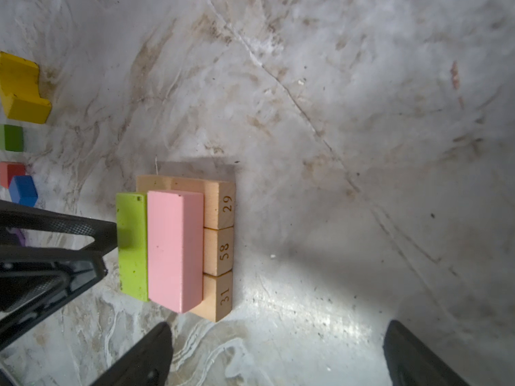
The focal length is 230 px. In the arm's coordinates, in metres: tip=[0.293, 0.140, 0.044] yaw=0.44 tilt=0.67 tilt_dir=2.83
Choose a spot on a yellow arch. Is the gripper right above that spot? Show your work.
Yellow arch: at (22, 89)
Going straight down, the gripper lands at: (304, 304)
Gap right in the picture ≈ -0.312 m
Gap up in the picture ≈ 0.160 m
Picture right, in the arm's axes = (cos(yaw), sin(yaw)) = (cos(0.44), sin(0.44)) = (0.905, 0.426)
Picture up, in the arm's axes = (-sin(yaw), cos(yaw)) = (-0.426, 0.905)
Move = gap right * picture right + gap up * picture up = -0.312 * (0.905, 0.426) + 0.160 * (-0.426, 0.905) = (-0.351, 0.012) m
New position = tip + move = (0.293, 0.140) + (-0.351, 0.012) = (-0.058, 0.152) m
Length of the move = sqrt((-0.351)^2 + 0.012^2) = 0.351 m
Lined up (within 0.02 m)? 0.351 >= 0.02, so no
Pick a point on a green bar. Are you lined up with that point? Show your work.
Green bar: at (6, 137)
Going straight down, the gripper lands at: (304, 304)
Gap right in the picture ≈ -0.378 m
Gap up in the picture ≈ 0.120 m
Picture right, in the arm's axes = (cos(yaw), sin(yaw)) = (cos(0.44), sin(0.44)) = (0.905, 0.426)
Picture up, in the arm's axes = (-sin(yaw), cos(yaw)) = (-0.426, 0.905)
Move = gap right * picture right + gap up * picture up = -0.378 * (0.905, 0.426) + 0.120 * (-0.426, 0.905) = (-0.393, -0.052) m
New position = tip + move = (0.293, 0.140) + (-0.393, -0.052) = (-0.100, 0.088) m
Length of the move = sqrt((-0.393)^2 + (-0.052)^2) = 0.396 m
Lined up (within 0.02 m)? 0.396 >= 0.02, so no
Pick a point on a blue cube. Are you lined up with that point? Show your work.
Blue cube: at (24, 189)
Going straight down, the gripper lands at: (304, 304)
Gap right in the picture ≈ -0.348 m
Gap up in the picture ≈ 0.061 m
Picture right, in the arm's axes = (cos(yaw), sin(yaw)) = (cos(0.44), sin(0.44)) = (0.905, 0.426)
Picture up, in the arm's axes = (-sin(yaw), cos(yaw)) = (-0.426, 0.905)
Move = gap right * picture right + gap up * picture up = -0.348 * (0.905, 0.426) + 0.061 * (-0.426, 0.905) = (-0.341, -0.093) m
New position = tip + move = (0.293, 0.140) + (-0.341, -0.093) = (-0.048, 0.047) m
Length of the move = sqrt((-0.341)^2 + (-0.093)^2) = 0.353 m
Lined up (within 0.02 m)? 0.353 >= 0.02, so no
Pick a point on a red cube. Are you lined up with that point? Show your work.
Red cube: at (9, 171)
Going straight down, the gripper lands at: (304, 304)
Gap right in the picture ≈ -0.377 m
Gap up in the picture ≈ 0.081 m
Picture right, in the arm's axes = (cos(yaw), sin(yaw)) = (cos(0.44), sin(0.44)) = (0.905, 0.426)
Picture up, in the arm's axes = (-sin(yaw), cos(yaw)) = (-0.426, 0.905)
Move = gap right * picture right + gap up * picture up = -0.377 * (0.905, 0.426) + 0.081 * (-0.426, 0.905) = (-0.376, -0.087) m
New position = tip + move = (0.293, 0.140) + (-0.376, -0.087) = (-0.083, 0.053) m
Length of the move = sqrt((-0.376)^2 + (-0.087)^2) = 0.386 m
Lined up (within 0.02 m)? 0.386 >= 0.02, so no
